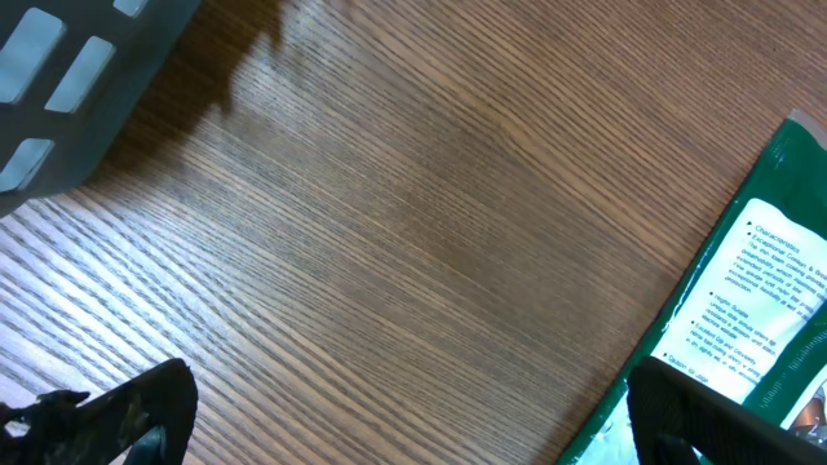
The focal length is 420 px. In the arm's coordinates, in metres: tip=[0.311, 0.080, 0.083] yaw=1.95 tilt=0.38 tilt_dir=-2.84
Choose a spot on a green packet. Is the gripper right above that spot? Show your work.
Green packet: at (737, 331)
Where the gripper would land: (407, 292)
Gap right in the image ≈ 0.146 m
Gap up in the image ≈ -0.015 m
Image right, in the arm's axes = (cos(yaw), sin(yaw)) = (cos(1.95), sin(1.95)) = (-0.370, 0.929)
Image up, in the arm's axes = (-sin(yaw), cos(yaw)) = (-0.929, -0.370)
Move = gap right × image right + gap up × image up = 0.146 × (-0.370, 0.929) + (-0.015) × (-0.929, -0.370) = (-0.040, 0.141) m
Goal = tip + move = (0.311, 0.080) + (-0.040, 0.141) = (0.271, 0.221) m
Distance to move = √((-0.040)² + 0.141²) = 0.147 m
Lined up (within 0.02 m)? 0.147 ≥ 0.02, so no
